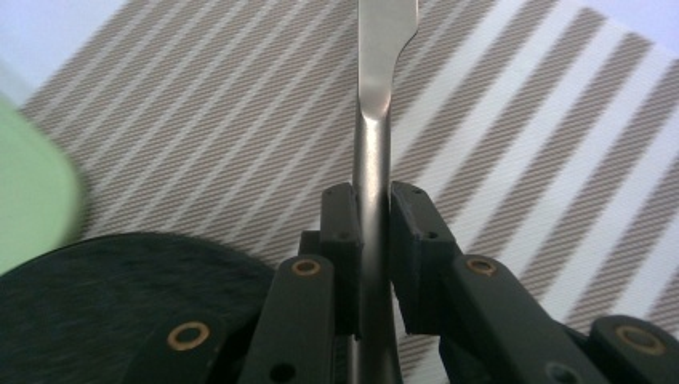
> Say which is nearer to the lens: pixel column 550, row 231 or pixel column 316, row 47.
Pixel column 550, row 231, it seems.
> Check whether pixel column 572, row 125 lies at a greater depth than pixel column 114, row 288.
Yes.
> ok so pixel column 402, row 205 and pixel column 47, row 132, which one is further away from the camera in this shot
Pixel column 47, row 132, by depth.
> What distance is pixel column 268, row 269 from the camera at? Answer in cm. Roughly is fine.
It's about 12 cm away.
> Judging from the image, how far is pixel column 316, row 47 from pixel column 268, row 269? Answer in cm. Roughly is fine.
Roughly 11 cm in a straight line.
